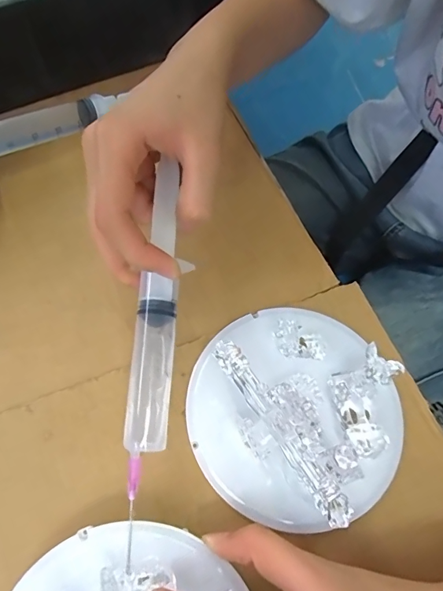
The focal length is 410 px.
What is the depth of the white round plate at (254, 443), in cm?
25.2
